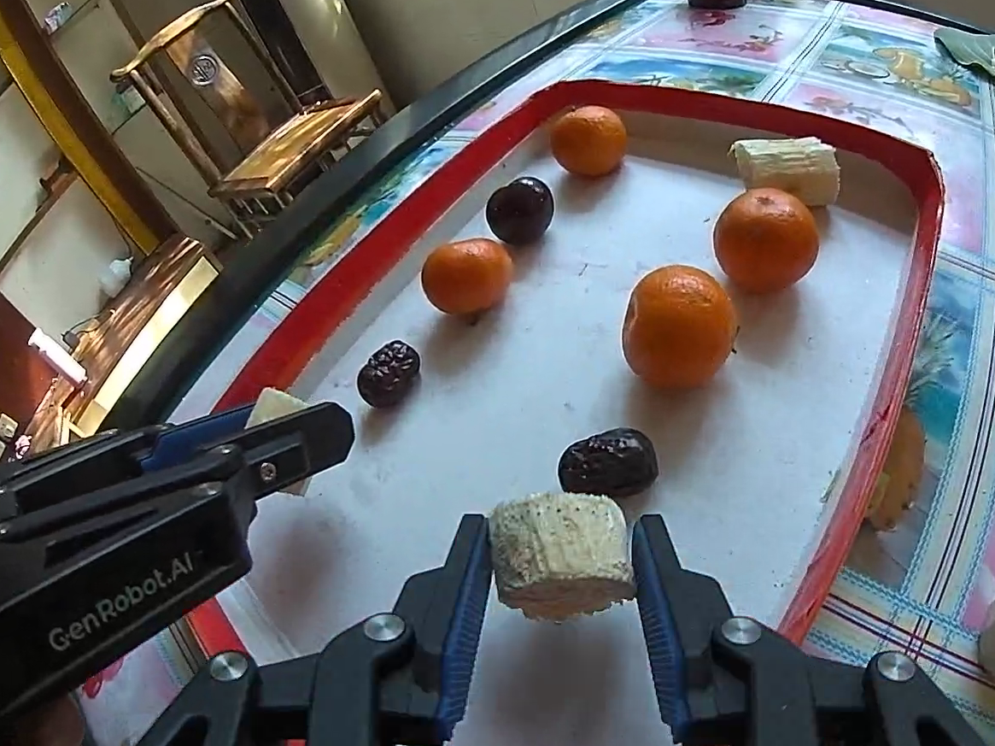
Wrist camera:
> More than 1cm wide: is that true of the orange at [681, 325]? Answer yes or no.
yes
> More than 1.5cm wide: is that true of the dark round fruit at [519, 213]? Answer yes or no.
yes
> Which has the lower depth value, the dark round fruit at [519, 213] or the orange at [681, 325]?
the orange
